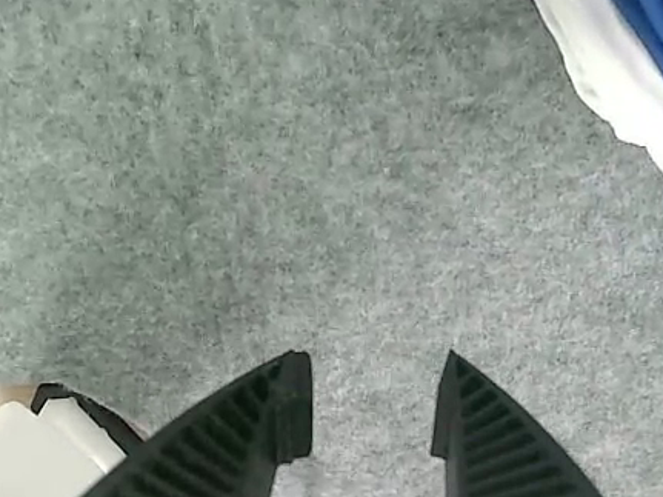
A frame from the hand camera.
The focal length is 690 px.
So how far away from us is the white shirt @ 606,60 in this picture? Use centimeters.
20 centimeters
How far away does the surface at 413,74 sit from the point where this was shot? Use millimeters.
218 millimeters
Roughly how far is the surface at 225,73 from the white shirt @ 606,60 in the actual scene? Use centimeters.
11 centimeters
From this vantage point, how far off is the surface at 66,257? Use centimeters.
23 centimeters
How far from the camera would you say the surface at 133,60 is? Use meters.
0.21 meters
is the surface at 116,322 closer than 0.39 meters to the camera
yes
